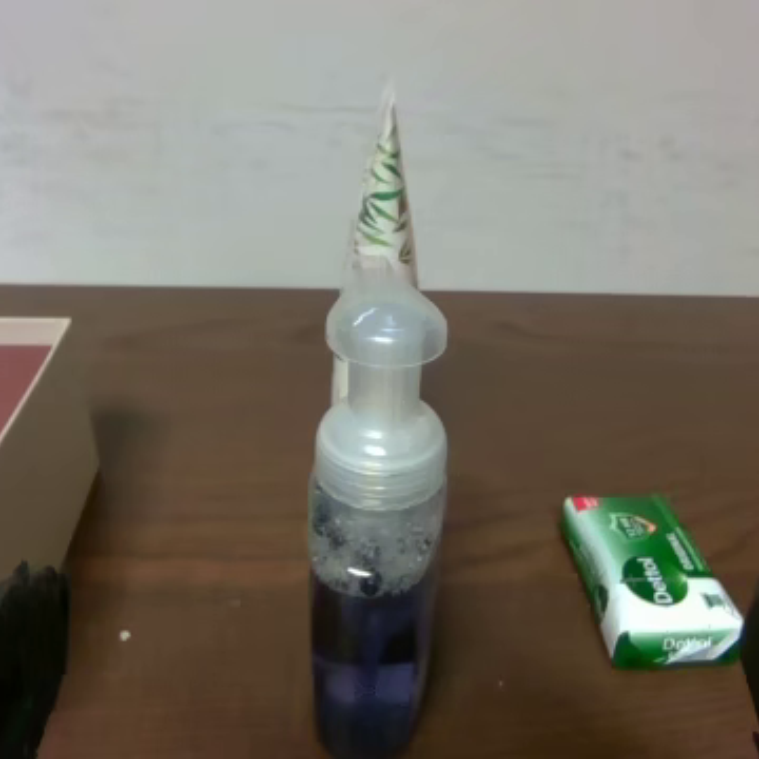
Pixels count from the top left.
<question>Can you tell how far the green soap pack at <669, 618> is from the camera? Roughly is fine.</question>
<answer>0.28 m</answer>
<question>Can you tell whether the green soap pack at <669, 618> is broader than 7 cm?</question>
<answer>No</answer>
